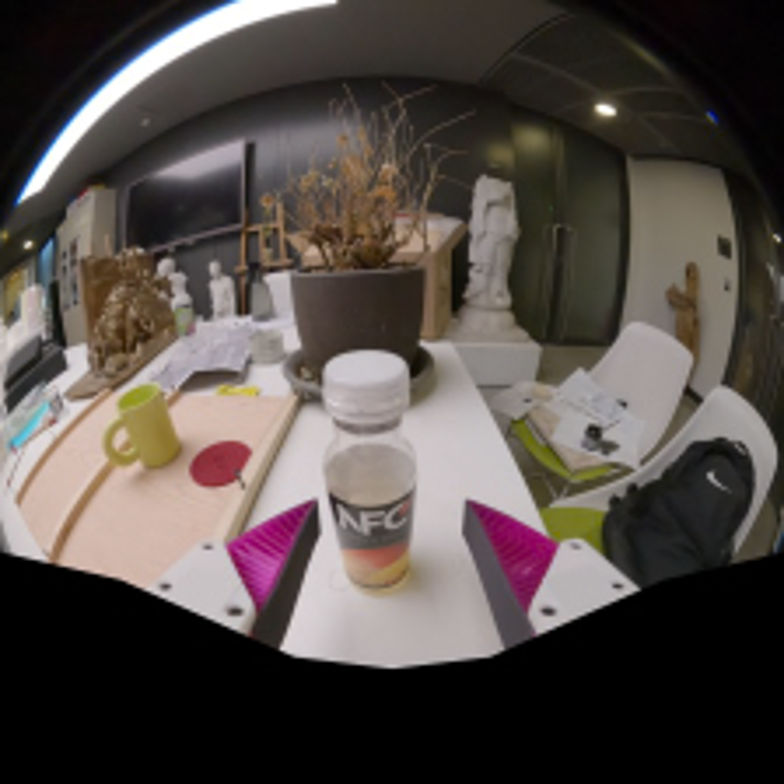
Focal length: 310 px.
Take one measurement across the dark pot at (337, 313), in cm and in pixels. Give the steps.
Actual size ≈ 19.8 cm
Opposite edges: (297, 324), (423, 316)
Size in the image = √((423 - 297)² + (324 - 316)²) = 126 px
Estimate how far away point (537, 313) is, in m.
2.832
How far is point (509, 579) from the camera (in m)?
0.081
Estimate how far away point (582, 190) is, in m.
2.202
